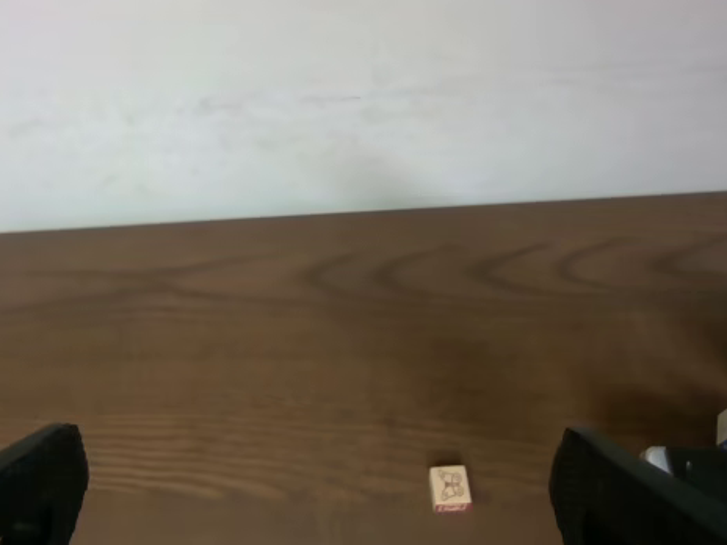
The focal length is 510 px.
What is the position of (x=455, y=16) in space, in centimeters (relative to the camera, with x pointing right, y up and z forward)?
(9.0, 25.7, 51.7)

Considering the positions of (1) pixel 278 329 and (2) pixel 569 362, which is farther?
(1) pixel 278 329

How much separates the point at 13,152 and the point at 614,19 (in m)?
0.736

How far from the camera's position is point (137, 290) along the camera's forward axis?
0.618m

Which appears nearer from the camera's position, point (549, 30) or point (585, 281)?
point (549, 30)

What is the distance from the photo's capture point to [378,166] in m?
0.655

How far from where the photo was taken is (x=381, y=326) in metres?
0.568

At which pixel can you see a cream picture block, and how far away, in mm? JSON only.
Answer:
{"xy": [450, 489], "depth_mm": 438}

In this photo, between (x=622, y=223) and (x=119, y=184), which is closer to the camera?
(x=622, y=223)

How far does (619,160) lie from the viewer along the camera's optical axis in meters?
0.644

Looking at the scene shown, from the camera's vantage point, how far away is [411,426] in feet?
1.645

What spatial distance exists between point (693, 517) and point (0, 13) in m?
0.693

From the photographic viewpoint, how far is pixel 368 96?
0.583 m

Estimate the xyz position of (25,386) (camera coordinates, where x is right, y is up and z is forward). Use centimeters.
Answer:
(-38.8, -13.1, 54.7)

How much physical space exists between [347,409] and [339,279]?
0.162 metres

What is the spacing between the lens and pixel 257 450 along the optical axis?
0.494 metres

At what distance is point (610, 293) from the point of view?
57.7 cm

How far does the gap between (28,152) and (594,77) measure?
2.307ft
